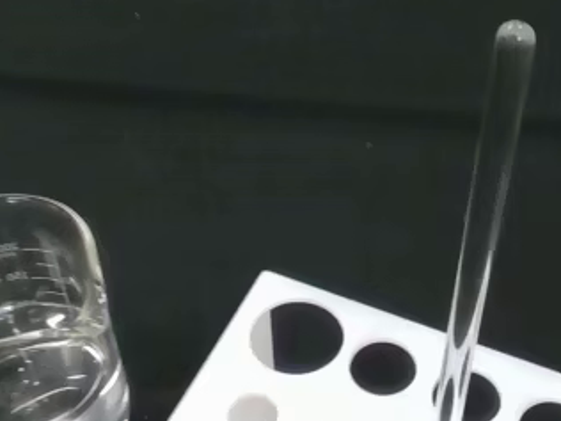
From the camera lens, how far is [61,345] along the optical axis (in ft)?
1.198

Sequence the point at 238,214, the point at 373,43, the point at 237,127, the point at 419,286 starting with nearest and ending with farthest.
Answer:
the point at 419,286 < the point at 238,214 < the point at 237,127 < the point at 373,43

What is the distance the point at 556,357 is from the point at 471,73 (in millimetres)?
182

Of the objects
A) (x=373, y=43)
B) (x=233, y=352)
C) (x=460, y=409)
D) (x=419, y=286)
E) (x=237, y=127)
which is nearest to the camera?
(x=460, y=409)

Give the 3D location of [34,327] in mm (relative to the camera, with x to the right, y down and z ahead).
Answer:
(-96, 46, 438)

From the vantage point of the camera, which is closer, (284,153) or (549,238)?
(549,238)

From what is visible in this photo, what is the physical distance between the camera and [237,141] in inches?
21.32

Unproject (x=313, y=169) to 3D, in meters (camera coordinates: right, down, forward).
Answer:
(0.016, -0.020, 0.527)

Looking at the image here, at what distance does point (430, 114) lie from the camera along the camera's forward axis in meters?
0.550

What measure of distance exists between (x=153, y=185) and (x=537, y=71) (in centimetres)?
21.2

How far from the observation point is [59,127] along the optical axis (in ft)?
1.812

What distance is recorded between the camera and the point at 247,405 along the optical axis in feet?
1.135

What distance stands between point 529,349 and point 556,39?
20.8 centimetres

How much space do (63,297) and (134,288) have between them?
0.194ft

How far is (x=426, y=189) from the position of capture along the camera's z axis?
51.6 centimetres

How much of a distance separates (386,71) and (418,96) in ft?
0.084

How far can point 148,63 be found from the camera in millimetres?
584

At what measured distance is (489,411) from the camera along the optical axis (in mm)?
348

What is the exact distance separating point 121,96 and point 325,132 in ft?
0.355

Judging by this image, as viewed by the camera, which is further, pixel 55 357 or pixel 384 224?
pixel 384 224

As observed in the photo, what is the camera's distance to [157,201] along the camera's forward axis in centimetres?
51.6

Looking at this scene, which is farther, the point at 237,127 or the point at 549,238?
the point at 237,127

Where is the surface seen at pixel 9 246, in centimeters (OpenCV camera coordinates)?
(-9.9, 1.3, 40.7)
